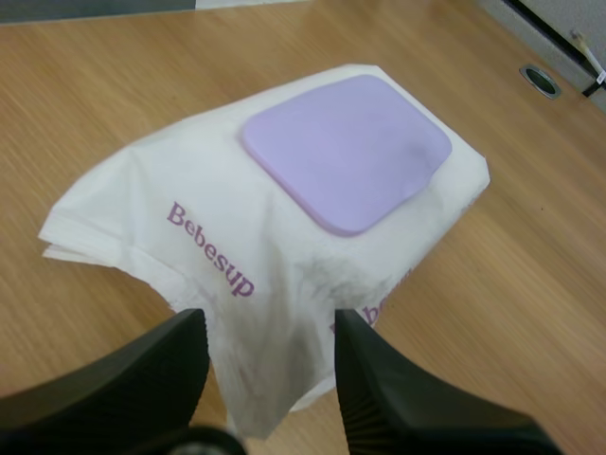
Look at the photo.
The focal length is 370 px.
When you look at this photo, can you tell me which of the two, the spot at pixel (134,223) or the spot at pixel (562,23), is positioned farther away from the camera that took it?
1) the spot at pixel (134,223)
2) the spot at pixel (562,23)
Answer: 2)
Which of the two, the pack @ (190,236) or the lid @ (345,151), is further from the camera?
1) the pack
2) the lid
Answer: 2)
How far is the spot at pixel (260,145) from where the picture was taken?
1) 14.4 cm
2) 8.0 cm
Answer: 1)
